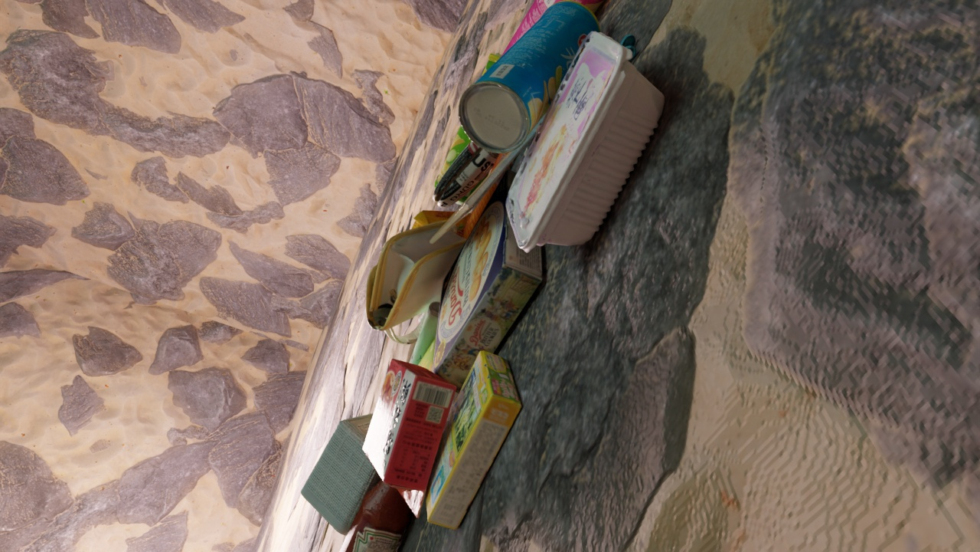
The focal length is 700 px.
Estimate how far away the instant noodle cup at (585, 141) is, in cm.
58.8
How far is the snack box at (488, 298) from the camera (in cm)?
76.2
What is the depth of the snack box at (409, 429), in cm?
69.4
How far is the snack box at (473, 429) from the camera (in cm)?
64.5
